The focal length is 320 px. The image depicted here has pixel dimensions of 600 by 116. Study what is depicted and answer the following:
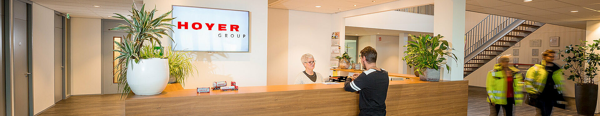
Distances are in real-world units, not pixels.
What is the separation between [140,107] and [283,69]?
4.87 metres

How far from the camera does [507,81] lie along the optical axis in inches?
169

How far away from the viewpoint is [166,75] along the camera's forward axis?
8.34ft

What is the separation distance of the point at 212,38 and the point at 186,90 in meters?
1.42

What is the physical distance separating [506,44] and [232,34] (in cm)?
966

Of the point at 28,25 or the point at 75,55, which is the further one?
the point at 75,55

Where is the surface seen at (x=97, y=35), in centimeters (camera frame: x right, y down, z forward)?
(-511, -57, 821)

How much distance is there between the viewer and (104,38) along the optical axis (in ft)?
27.2

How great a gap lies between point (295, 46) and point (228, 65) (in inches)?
115

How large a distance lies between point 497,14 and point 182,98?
23.8 ft

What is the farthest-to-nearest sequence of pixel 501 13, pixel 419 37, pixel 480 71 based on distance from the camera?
pixel 480 71 → pixel 501 13 → pixel 419 37

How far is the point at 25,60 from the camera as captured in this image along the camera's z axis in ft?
17.8

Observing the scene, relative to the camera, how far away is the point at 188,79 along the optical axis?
433 centimetres

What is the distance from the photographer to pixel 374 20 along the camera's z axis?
28.6 ft

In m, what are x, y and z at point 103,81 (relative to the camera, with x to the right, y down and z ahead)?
(-5.10, 0.60, 8.43)

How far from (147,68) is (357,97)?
205cm

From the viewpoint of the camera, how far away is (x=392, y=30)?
9906 mm

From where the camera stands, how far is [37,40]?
5.80 meters

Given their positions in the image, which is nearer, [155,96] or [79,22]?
[155,96]

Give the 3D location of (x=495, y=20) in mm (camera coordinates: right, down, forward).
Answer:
(6765, -1305, 11258)

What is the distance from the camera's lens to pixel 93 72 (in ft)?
27.1

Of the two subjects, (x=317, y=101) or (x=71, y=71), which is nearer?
(x=317, y=101)

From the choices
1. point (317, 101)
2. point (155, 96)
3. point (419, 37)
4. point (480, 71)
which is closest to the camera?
point (155, 96)
